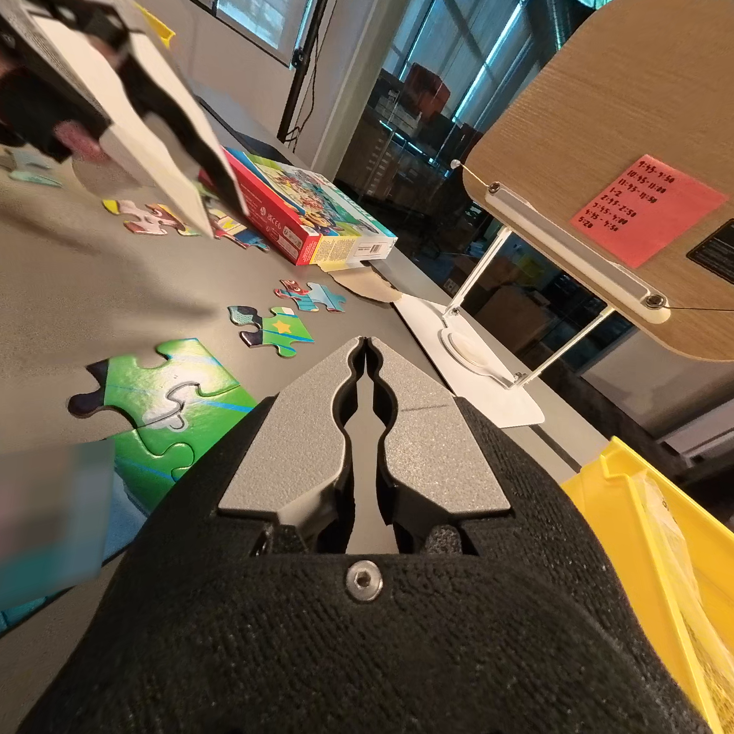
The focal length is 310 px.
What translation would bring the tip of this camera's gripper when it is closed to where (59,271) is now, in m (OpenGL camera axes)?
(-0.184, 0.044, -0.032)

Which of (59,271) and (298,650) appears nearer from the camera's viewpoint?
(298,650)

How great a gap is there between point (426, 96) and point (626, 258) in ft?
14.005

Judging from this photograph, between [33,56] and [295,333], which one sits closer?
[33,56]

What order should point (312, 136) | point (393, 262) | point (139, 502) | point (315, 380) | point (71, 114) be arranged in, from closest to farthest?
point (315, 380), point (139, 502), point (71, 114), point (393, 262), point (312, 136)

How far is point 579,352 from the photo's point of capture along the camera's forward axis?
377.6 cm

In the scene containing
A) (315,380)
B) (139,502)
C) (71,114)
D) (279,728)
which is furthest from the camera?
(71,114)

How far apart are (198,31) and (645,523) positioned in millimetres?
3540

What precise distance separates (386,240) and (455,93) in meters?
5.169

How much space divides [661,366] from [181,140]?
4.154 m

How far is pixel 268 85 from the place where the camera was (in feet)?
9.089

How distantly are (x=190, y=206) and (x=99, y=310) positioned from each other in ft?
0.267

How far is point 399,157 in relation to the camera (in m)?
3.632

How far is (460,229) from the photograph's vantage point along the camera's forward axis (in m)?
4.188

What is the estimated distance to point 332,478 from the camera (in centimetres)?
7.1

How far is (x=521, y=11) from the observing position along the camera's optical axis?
383.4 centimetres

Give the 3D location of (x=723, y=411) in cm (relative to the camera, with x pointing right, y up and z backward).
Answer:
(329.0, -41.5, -284.5)

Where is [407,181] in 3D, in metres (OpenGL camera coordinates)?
(0.520, 2.393, -3.971)

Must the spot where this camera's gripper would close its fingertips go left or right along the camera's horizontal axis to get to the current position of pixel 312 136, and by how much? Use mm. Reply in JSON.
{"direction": "left", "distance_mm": 549}

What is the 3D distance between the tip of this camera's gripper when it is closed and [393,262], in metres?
0.416

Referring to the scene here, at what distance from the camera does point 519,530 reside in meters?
0.061

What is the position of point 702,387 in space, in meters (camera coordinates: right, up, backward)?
(3.174, -0.194, -2.917)

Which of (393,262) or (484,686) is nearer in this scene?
(484,686)

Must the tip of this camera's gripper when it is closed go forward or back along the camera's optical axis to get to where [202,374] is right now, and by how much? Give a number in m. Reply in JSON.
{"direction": "forward", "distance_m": 0.033}

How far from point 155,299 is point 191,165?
0.316 ft

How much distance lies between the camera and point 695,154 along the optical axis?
0.266m

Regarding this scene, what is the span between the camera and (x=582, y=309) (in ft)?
11.887
